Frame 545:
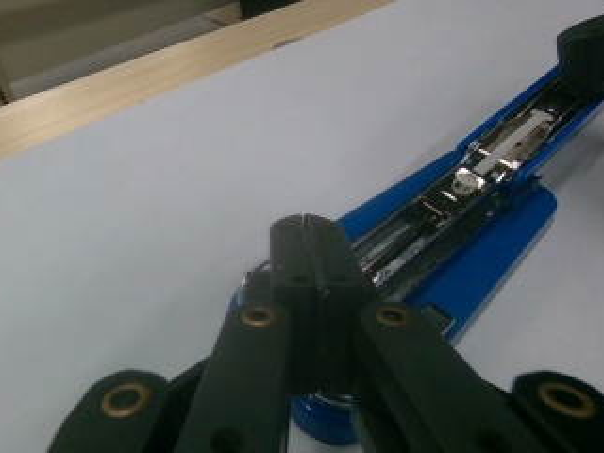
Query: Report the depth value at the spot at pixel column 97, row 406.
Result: 52 mm
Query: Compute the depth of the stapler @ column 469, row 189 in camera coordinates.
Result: 140 mm
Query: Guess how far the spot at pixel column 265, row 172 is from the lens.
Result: 189 mm
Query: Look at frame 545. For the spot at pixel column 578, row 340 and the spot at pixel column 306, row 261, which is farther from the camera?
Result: the spot at pixel column 578, row 340
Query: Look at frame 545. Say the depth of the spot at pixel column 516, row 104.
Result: 174 mm
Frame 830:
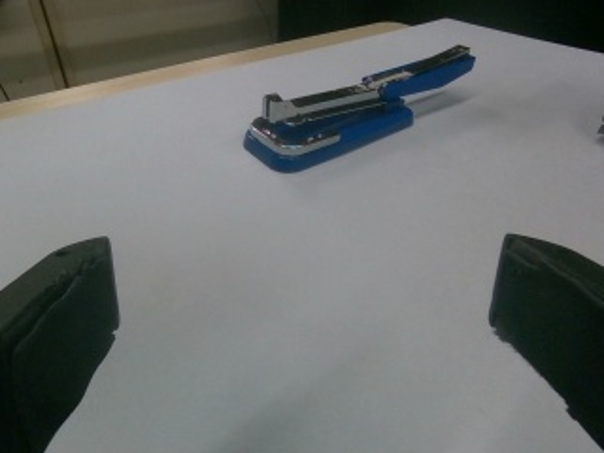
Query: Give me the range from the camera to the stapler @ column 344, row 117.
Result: 298 mm
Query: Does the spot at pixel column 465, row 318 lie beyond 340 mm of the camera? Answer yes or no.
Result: no
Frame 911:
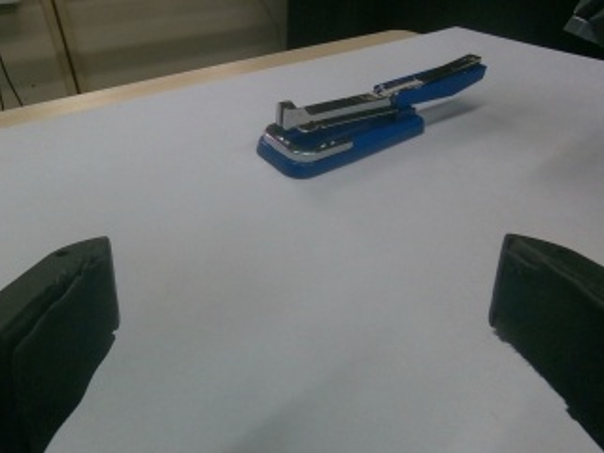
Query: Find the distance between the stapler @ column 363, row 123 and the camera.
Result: 307 mm
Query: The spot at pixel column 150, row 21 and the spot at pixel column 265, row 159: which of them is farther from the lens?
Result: the spot at pixel column 150, row 21
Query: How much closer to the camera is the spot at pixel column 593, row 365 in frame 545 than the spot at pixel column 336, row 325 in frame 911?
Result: 53 mm
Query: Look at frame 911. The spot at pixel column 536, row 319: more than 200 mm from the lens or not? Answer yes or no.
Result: no
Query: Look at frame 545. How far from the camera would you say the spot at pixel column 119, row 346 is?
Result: 126 mm
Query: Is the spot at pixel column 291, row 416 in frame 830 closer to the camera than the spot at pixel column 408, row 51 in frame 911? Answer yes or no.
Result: yes
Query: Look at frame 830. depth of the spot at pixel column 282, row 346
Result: 169 mm
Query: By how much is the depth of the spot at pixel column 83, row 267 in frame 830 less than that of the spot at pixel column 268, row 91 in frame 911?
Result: 321 mm
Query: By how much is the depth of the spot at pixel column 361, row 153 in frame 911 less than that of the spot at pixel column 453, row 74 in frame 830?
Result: 59 mm
